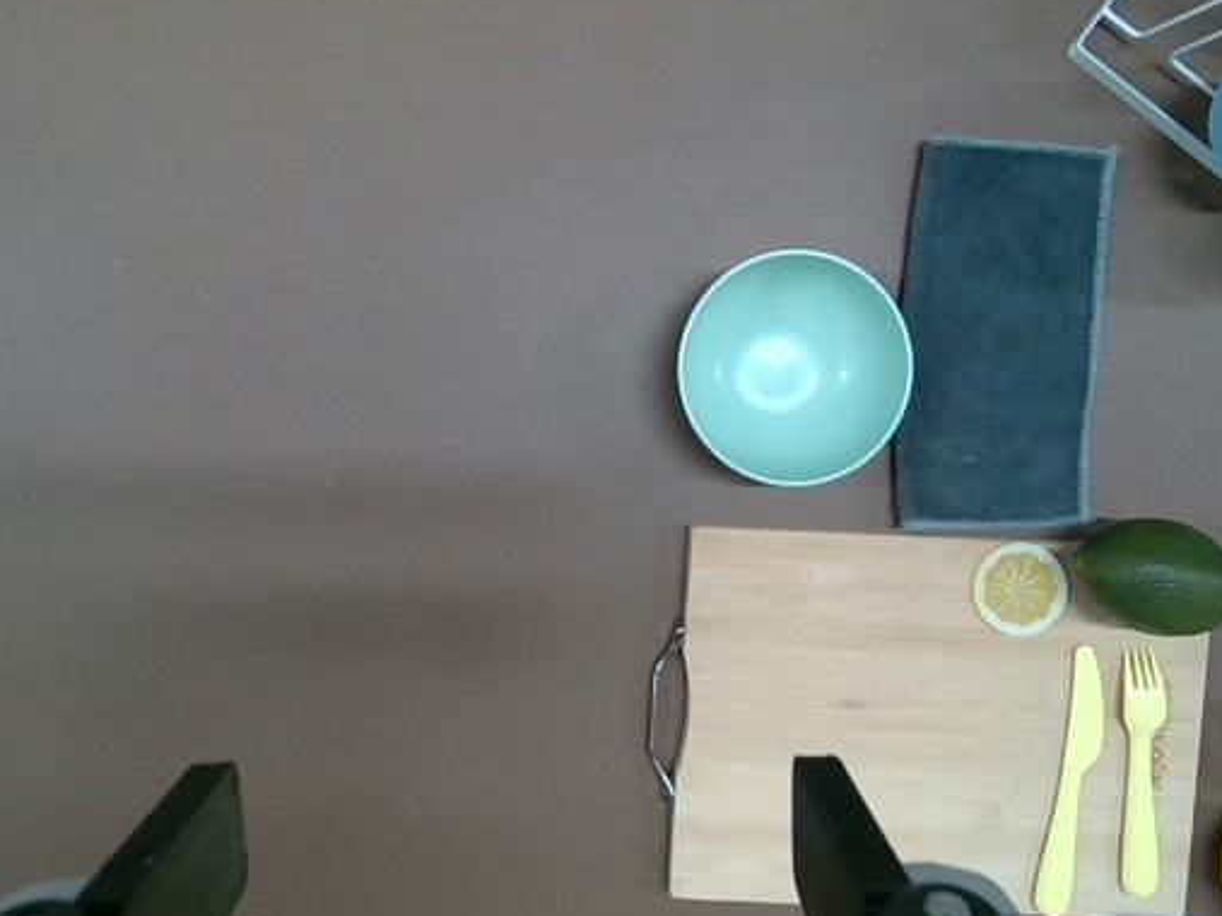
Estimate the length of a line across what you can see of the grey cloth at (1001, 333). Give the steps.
True size: about 23.8 cm
Endpoints: (988, 527), (1014, 142)
Apparent size = sqrt((1014 - 988)^2 + (527 - 142)^2) = 386 px
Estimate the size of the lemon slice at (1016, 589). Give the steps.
True size: about 5.9 cm
Endpoints: (972, 589), (1066, 589)
Apparent size = 1066 - 972 = 94 px
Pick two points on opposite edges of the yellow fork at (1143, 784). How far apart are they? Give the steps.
True size: about 15.5 cm
Endpoints: (1142, 895), (1145, 649)
Apparent size = sqrt((1145 - 1142)^2 + (895 - 649)^2) = 246 px
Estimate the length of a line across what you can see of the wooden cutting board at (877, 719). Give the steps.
True size: about 32.3 cm
Endpoints: (689, 711), (1200, 734)
Apparent size = sqrt((1200 - 689)^2 + (734 - 711)^2) = 512 px
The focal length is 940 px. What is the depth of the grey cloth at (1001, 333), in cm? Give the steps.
Distance = focal length * true size / apparent size = 940 * 23.8 / 386 = 58.0 cm
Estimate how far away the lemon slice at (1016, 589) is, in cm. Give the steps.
Distance = focal length * true size / apparent size = 940 * 5.9 / 94 = 59.0 cm
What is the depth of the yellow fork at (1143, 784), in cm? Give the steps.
Distance = focal length * true size / apparent size = 940 * 15.5 / 246 = 59.2 cm
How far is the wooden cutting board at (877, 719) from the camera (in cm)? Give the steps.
Distance = focal length * true size / apparent size = 940 * 32.3 / 512 = 59.3 cm
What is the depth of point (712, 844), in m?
0.581
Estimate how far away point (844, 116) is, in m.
0.571
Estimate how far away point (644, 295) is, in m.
0.576
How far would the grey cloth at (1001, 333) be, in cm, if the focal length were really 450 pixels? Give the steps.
Distance = focal length * true size / apparent size = 450 * 23.8 / 386 = 27.7 cm
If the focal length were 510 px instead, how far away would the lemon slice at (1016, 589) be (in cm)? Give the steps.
Distance = focal length * true size / apparent size = 510 * 5.9 / 94 = 32.0 cm
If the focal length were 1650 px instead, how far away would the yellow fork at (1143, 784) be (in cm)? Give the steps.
Distance = focal length * true size / apparent size = 1650 * 15.5 / 246 = 104.0 cm
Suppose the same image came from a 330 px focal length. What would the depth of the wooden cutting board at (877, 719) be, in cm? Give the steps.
Distance = focal length * true size / apparent size = 330 * 32.3 / 512 = 20.8 cm
